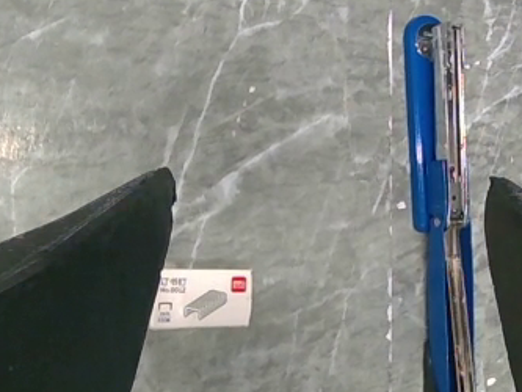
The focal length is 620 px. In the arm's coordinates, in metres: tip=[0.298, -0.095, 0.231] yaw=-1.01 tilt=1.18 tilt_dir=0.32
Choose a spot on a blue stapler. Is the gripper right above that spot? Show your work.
Blue stapler: pixel (433, 44)
Spot straight below the gripper: (141, 227)
Offset right in the image ≈ 0.181 m
Offset up in the image ≈ 0.132 m
Image right, in the arm's axes = (cos(yaw), sin(yaw)) = (cos(-1.01), sin(-1.01)) = (0.532, -0.847)
Image up, in the arm's axes = (-sin(yaw), cos(yaw)) = (0.847, 0.532)
Move = offset right × image right + offset up × image up = 0.181 × (0.532, -0.847) + 0.132 × (0.847, 0.532) = (0.208, -0.083) m
Goal = tip + move = (0.298, -0.095) + (0.208, -0.083) = (0.506, -0.178) m
Length of the move = √(0.208² + (-0.083)²) = 0.224 m
Lined up (within 0.02 m)? 0.224 ≥ 0.02, so no
